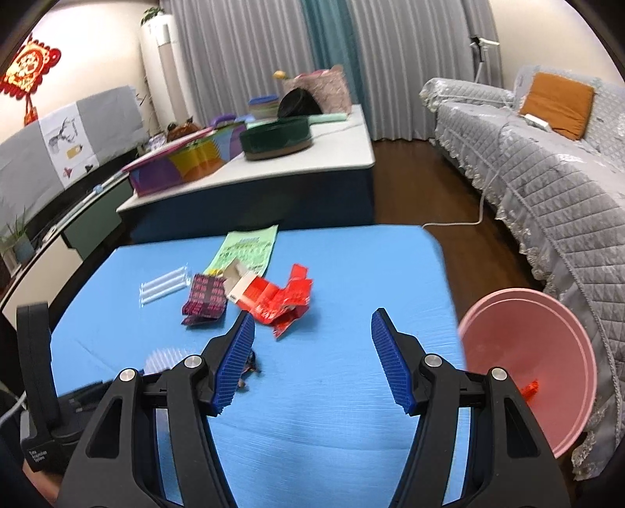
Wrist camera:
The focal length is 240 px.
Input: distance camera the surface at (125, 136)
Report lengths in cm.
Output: Around 114.5 cm.
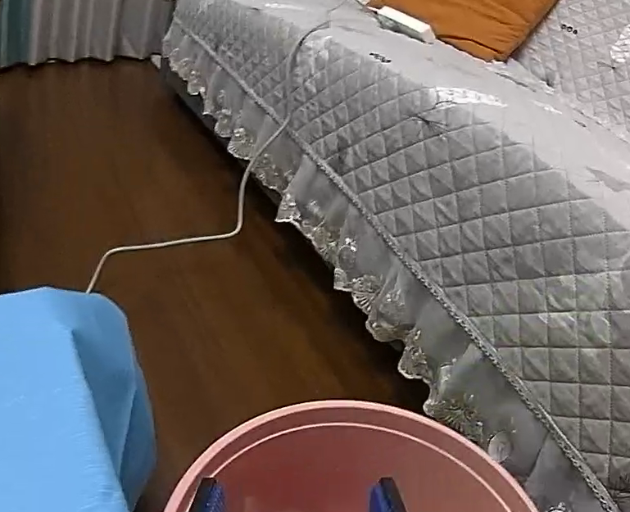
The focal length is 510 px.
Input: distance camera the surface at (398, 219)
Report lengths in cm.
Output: Around 65.8 cm.
